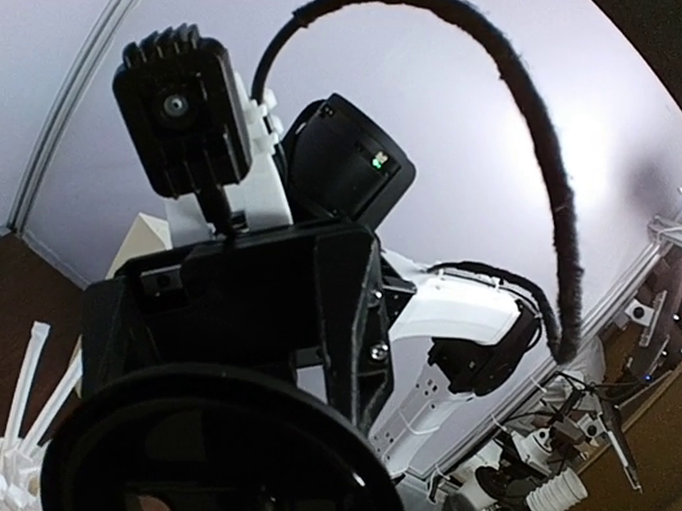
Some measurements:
Input: Find the depth of the surface at (x=179, y=181). A rough figure will do.
Output: approximately 0.13 metres
Input: What's the camera depth reading for the surface at (x=436, y=219)? A rough figure will do.
Output: approximately 0.69 metres
Input: Estimate depth: the surface at (x=390, y=58). A rough figure will do.
Output: approximately 0.63 metres
Input: Tell me if the surface at (x=456, y=208) is nearer to the camera than 1.7 metres.
Output: yes
